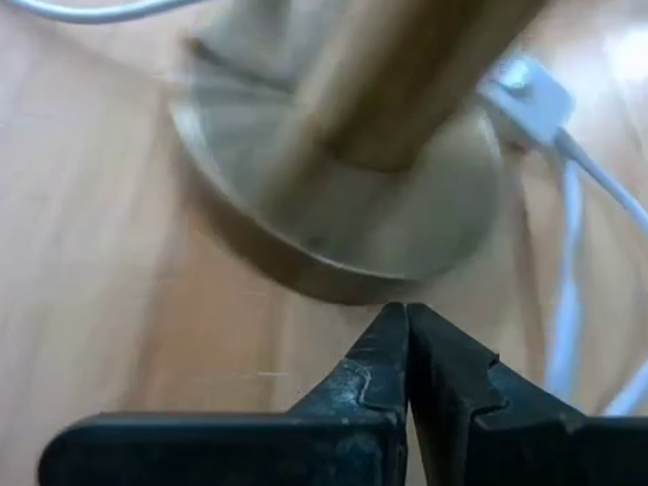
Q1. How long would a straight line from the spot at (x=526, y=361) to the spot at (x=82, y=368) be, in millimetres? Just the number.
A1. 118

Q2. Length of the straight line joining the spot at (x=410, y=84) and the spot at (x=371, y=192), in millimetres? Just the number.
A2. 35

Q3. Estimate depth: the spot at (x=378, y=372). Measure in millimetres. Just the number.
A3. 69

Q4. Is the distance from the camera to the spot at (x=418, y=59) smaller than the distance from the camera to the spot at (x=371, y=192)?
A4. yes

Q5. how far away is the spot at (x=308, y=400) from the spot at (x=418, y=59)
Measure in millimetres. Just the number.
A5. 70

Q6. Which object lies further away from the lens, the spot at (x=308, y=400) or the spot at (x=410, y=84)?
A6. spot at (x=410, y=84)

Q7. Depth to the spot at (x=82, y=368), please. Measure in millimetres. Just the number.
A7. 93

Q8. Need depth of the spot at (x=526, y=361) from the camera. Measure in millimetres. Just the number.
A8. 133

